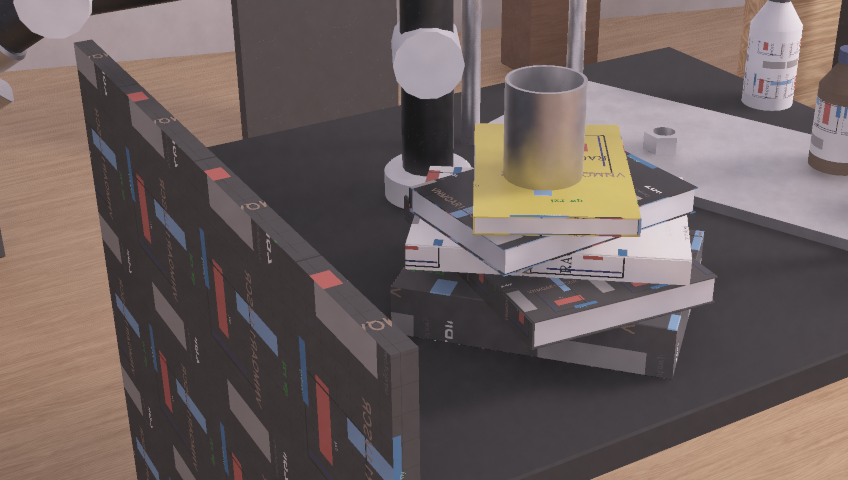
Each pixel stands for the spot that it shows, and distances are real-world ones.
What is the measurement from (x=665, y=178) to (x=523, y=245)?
0.571 feet

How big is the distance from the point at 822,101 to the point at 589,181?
0.410m

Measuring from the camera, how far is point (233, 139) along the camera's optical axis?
3020 millimetres

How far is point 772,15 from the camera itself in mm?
1476

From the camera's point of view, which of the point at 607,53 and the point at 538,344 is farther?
the point at 607,53

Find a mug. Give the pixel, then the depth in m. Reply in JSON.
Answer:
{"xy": [544, 127], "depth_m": 0.983}

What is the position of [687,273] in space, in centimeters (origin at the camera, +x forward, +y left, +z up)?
(99.1, -21.0, -2.7)

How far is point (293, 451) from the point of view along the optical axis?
99.3 cm

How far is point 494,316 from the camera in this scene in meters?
1.031

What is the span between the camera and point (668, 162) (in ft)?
4.452

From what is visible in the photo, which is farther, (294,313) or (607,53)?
(607,53)

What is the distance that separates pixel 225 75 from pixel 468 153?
2124mm

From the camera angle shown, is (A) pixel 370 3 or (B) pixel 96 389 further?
(A) pixel 370 3

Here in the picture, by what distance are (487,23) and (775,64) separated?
7.597ft

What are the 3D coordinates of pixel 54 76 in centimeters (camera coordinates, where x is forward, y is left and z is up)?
(342.6, 101.8, 45.1)

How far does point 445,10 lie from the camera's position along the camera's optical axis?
1.202m

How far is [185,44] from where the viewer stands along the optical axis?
3554 mm

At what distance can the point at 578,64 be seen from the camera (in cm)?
157.7
